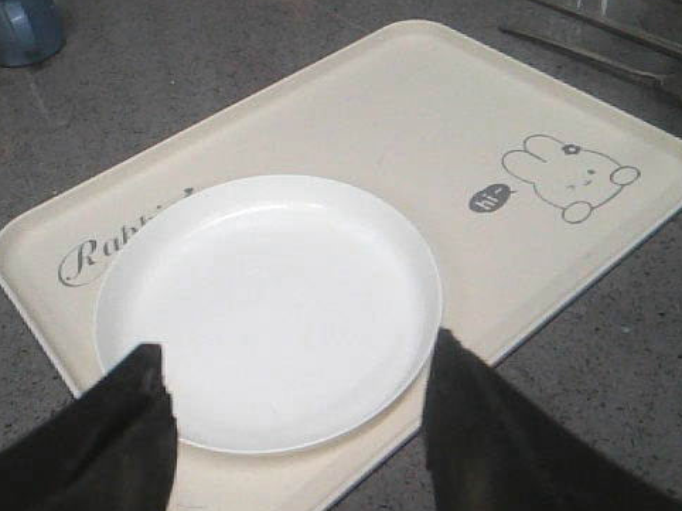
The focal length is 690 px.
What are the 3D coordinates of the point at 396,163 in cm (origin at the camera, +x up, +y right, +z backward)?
(6.1, 3.7, -45.7)

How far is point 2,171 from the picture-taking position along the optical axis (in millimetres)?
475

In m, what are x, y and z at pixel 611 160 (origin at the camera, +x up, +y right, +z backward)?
(0.060, 0.170, -0.446)

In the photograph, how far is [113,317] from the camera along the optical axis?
0.36m

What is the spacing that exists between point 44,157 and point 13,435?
8.66 inches

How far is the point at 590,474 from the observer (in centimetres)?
8.0

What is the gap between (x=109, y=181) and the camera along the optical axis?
45.0cm

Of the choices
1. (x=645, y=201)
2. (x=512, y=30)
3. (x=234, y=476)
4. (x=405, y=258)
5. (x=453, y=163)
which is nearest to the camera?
(x=234, y=476)

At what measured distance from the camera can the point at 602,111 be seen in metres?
0.47

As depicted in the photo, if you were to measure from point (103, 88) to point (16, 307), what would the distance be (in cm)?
21.9

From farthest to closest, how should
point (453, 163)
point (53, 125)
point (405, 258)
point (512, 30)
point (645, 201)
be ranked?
1. point (512, 30)
2. point (53, 125)
3. point (453, 163)
4. point (645, 201)
5. point (405, 258)

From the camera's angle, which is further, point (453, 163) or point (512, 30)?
point (512, 30)

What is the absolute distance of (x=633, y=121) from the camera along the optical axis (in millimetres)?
460

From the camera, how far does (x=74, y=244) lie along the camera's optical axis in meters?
0.42

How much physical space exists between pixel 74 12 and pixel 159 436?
0.62 metres

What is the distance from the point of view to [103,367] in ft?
1.10

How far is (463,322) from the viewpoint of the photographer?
36.9 cm

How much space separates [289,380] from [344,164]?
0.549 feet

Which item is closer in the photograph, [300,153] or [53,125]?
[300,153]

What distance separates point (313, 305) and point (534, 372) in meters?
0.12

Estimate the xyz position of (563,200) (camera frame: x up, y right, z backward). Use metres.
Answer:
(0.033, 0.134, -0.426)

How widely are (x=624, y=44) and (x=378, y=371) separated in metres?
0.35

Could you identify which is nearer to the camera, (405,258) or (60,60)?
(405,258)
